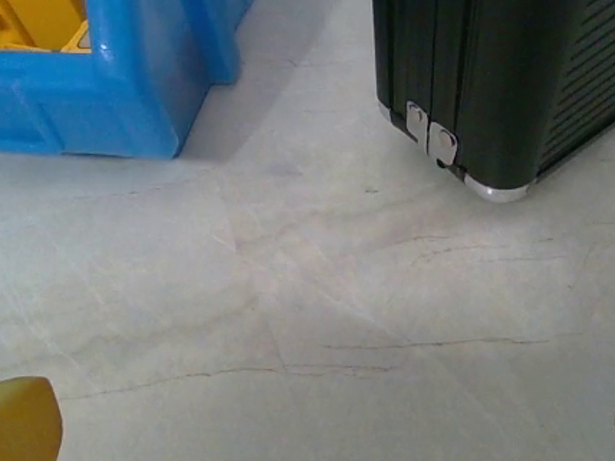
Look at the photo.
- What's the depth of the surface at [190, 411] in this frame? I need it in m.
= 0.162
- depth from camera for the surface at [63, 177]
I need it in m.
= 0.220
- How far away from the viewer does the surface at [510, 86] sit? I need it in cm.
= 13.1
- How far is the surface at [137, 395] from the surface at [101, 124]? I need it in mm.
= 83
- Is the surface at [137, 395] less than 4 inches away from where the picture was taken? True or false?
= False
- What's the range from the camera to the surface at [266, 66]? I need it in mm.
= 241
